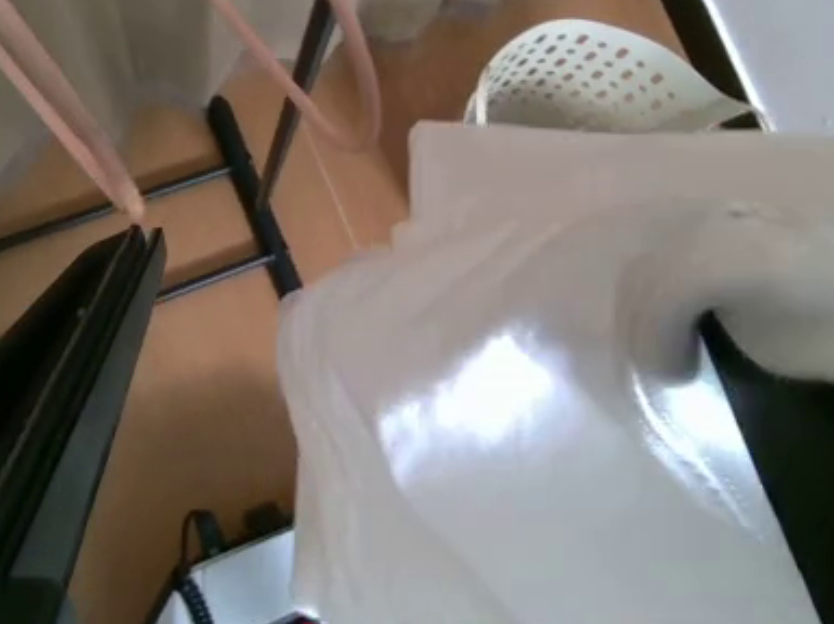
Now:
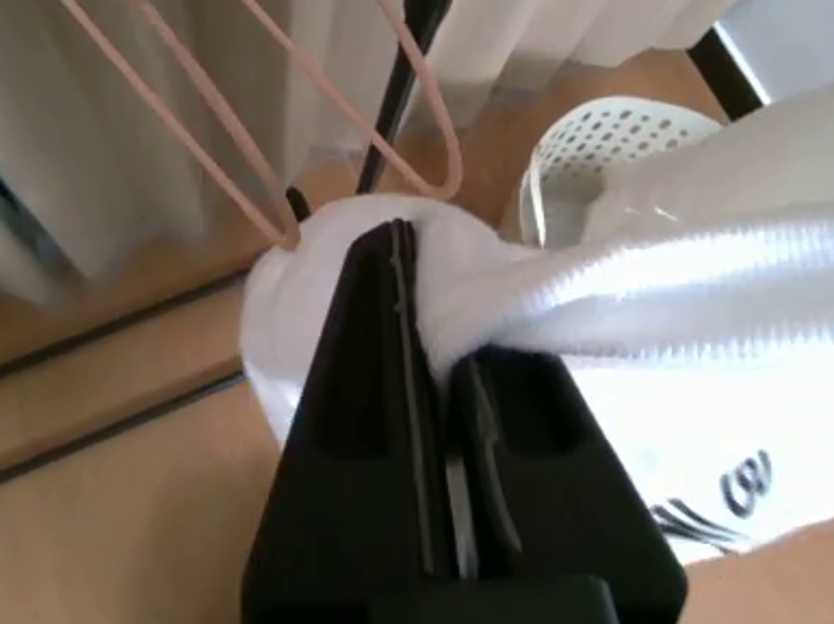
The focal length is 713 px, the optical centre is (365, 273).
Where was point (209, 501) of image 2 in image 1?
[117, 431]
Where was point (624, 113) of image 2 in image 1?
[581, 38]
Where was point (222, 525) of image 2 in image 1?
[130, 456]
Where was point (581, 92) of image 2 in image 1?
[537, 10]
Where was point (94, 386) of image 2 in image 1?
out of view
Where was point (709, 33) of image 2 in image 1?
out of view
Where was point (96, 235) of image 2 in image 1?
out of view
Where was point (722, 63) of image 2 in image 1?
out of view
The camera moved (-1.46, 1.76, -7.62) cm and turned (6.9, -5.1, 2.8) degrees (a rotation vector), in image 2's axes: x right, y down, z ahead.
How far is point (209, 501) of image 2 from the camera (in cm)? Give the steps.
In image 1: (117, 431)
Lens distortion: small
Corrected for the turn = (117, 431) rotated by (-6.9, 5.1, -2.8) degrees = (189, 529)
Disparity in y = 529 - 501 = 28 px
Pixels from centre = 529 - 273 = 256 px
Depth = (focal length * move down - pixels from centre * move ahead) / disparity = (713 * 1.76 - 256 * (-7.62)) / 28 = (1254.88 - (-1950.72)) / 28 = 3205.6 / 28 = 114.5 cm
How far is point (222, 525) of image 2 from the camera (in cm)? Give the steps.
In image 1: (130, 456)
Lens distortion: small
Corrected for the turn = (130, 456) rotated by (-6.9, 5.1, -2.8) degrees = (202, 555)
Disparity in y = 555 - 525 = 30 px
Pixels from centre = 555 - 273 = 282 px
Depth = (focal length * move down - pixels from centre * move ahead) / disparity = (713 * 1.76 - 282 * (-7.62)) / 30 = (1254.88 - (-2148.84)) / 30 = 3403.72 / 30 = 113.5 cm
